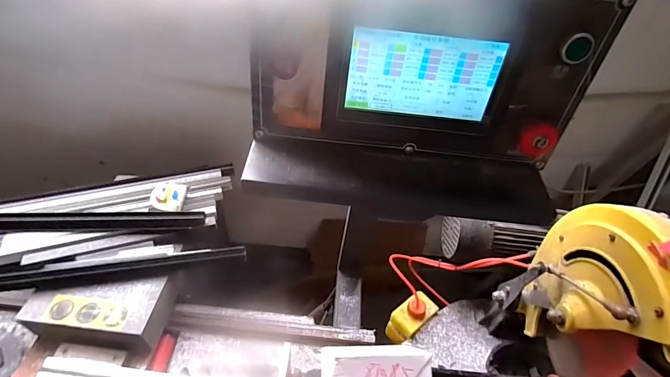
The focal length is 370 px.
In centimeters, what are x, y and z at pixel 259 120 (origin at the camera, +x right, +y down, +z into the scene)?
(-8.8, -8.0, 43.8)

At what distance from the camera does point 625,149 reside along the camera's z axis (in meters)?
0.95

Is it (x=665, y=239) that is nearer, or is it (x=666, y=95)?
(x=665, y=239)

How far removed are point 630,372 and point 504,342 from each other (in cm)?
30.7

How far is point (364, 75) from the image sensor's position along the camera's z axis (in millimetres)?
393

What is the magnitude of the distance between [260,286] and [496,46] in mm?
1250

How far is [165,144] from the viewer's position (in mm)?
1634

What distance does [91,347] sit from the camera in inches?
26.32

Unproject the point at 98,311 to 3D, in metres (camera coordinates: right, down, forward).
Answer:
(-0.422, 0.219, 0.664)

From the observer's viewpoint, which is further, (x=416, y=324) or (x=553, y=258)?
(x=416, y=324)

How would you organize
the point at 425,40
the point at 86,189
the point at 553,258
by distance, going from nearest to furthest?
1. the point at 425,40
2. the point at 553,258
3. the point at 86,189

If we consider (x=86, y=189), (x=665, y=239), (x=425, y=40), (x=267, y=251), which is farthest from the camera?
(x=267, y=251)

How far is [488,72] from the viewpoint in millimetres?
386

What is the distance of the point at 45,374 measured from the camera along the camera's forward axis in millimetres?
609

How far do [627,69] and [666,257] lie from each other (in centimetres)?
64.3

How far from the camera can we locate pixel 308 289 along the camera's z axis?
4.626ft

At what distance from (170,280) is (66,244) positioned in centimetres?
22.0

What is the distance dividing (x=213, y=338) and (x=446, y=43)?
69.5 cm

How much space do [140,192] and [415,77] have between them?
27.01 inches

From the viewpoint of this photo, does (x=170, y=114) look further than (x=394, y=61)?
Yes

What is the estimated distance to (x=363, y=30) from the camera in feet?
1.21

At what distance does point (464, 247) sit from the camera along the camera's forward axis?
29.82 inches

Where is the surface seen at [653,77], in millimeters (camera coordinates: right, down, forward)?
(729, -255, 855)
